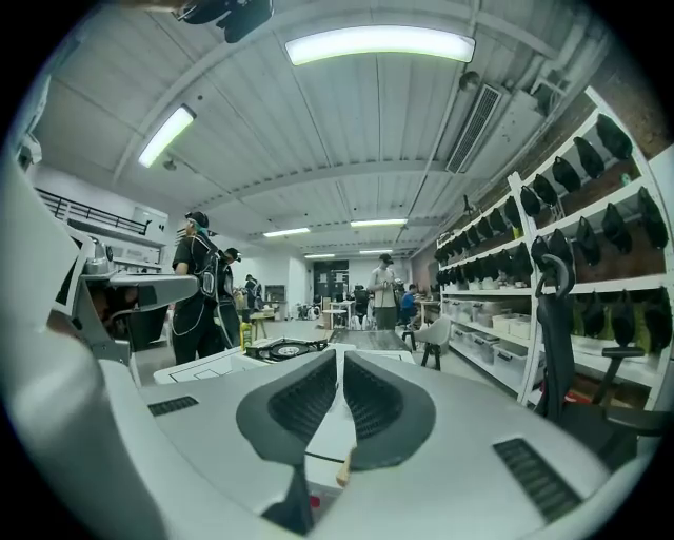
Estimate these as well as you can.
Q: Find the distance between the surface at (265,179) and the surface at (405,187). Use a full sentence.
A: The actual distance between the surface at (265,179) and the surface at (405,187) is close to 8.4 feet.
Q: is the surface at (436,143) further away than 10 feet from cam
A: Nope.
Q: Where in the image can you see the stove?
A: (281,347)
